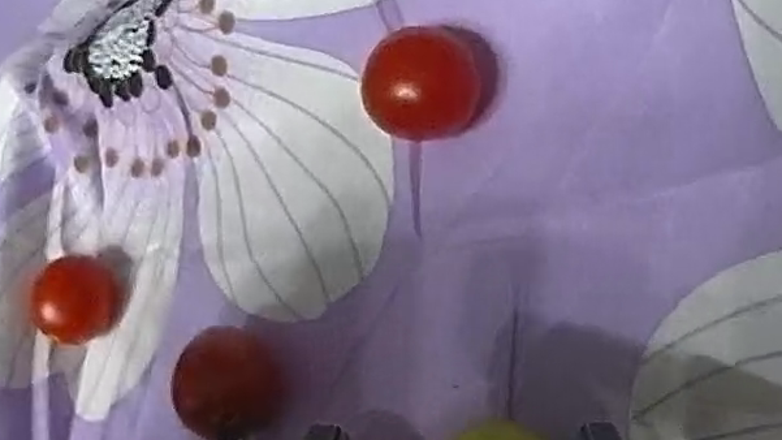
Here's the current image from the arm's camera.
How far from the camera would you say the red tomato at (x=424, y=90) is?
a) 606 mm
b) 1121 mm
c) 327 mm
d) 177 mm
d

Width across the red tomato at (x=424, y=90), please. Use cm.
2.8 cm.

